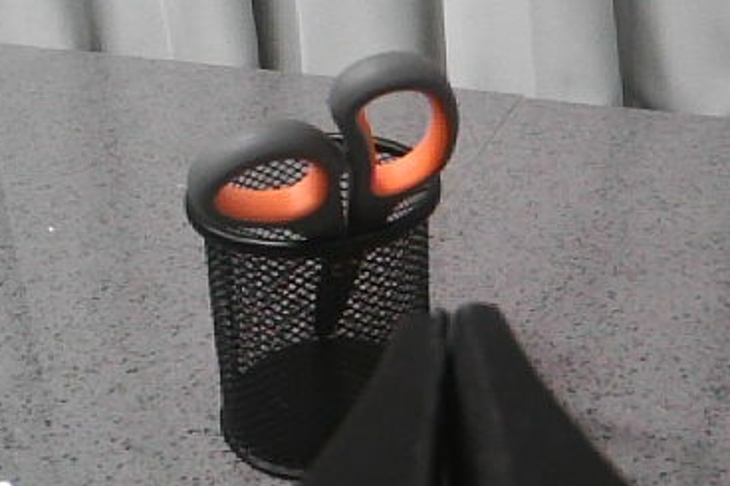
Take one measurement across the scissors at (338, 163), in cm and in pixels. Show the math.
Actual size ≈ 7.3 cm
Edge pixels: (238, 225), (454, 94)
Apparent size = √((454 − 238)² + (225 − 94)²) = 253 px
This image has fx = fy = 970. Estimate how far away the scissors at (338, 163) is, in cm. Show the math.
Depth = focal length × actual size / apparent size = 970 × 7.3 / 253 = 28.0 cm
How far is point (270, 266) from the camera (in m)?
0.310
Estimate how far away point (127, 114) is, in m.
0.666
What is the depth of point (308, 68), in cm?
74.1
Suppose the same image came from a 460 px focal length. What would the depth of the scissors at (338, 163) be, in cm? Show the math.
Depth = focal length × actual size / apparent size = 460 × 7.3 / 253 = 13.3 cm
